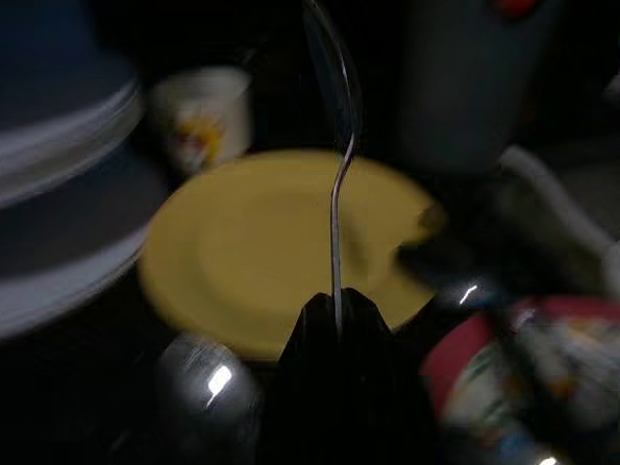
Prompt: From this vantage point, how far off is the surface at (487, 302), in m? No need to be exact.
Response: 0.26 m

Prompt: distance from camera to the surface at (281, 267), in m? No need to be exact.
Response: 0.30 m

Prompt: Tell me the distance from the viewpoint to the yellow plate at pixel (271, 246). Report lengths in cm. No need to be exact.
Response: 32 cm

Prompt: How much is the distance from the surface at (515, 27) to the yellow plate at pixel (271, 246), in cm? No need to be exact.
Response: 26 cm

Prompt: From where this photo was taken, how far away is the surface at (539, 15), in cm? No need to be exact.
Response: 32 cm

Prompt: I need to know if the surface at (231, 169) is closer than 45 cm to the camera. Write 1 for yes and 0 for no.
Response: 1

